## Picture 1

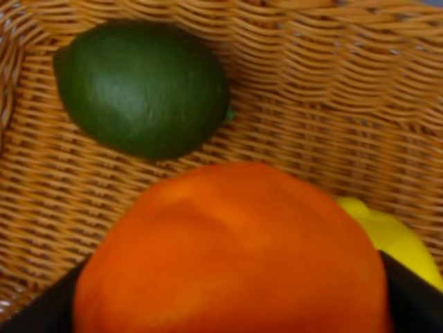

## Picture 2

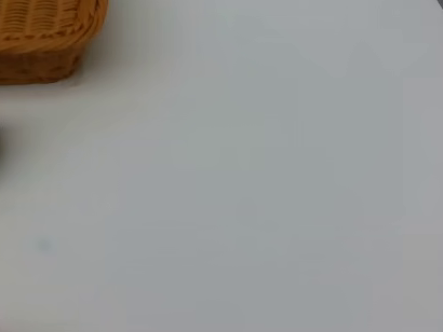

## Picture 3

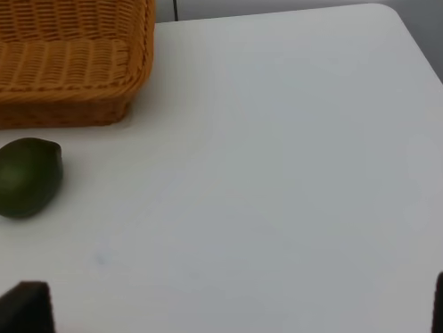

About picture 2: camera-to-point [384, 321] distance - 405 mm.
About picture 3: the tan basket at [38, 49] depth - 638 mm.
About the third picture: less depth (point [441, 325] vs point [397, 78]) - Point [441, 325].
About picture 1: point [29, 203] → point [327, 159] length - 165 mm.
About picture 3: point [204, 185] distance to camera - 491 mm.
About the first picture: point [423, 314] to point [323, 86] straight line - 142 mm.
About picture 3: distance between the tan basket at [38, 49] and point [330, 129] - 354 mm.
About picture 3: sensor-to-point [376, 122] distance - 542 mm.
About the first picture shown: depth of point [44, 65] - 231 mm.
